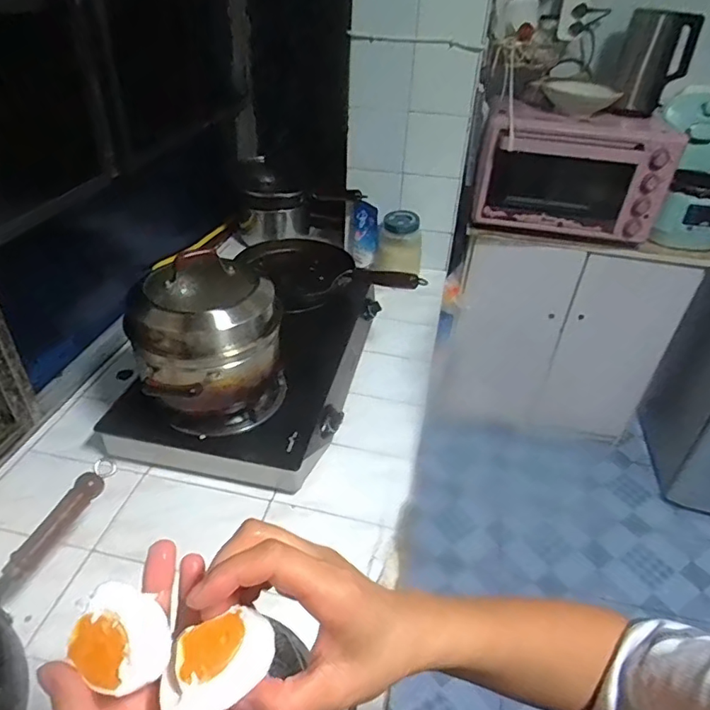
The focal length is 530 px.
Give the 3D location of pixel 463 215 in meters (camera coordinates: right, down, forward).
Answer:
(0.313, -0.402, 1.516)

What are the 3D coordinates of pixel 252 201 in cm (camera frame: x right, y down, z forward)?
(-29.0, -43.2, 148.5)

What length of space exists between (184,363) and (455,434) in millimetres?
1257

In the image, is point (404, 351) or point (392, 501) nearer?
point (392, 501)

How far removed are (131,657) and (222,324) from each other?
63.7cm

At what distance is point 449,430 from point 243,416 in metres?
1.141

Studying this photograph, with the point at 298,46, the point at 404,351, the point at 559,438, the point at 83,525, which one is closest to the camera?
the point at 83,525

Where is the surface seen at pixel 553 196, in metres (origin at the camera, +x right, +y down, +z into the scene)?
(0.618, -0.494, 1.638)

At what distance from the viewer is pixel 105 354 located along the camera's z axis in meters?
1.073

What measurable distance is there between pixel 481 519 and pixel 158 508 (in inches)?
45.07

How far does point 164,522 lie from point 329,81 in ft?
3.492

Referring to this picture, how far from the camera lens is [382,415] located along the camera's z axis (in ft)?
3.397

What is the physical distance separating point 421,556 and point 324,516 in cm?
78.3

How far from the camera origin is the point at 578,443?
199.0cm

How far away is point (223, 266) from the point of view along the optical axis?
2.724 feet

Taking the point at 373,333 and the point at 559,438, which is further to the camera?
the point at 559,438

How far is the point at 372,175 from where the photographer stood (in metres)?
1.355

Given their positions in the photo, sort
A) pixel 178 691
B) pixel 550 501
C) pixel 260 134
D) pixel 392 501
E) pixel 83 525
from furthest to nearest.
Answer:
1. pixel 550 501
2. pixel 260 134
3. pixel 392 501
4. pixel 83 525
5. pixel 178 691

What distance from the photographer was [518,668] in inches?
13.73

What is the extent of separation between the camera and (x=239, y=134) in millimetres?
1413

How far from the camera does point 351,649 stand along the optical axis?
26.6 centimetres

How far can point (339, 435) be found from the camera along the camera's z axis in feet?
3.276

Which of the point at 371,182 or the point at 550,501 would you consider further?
the point at 550,501
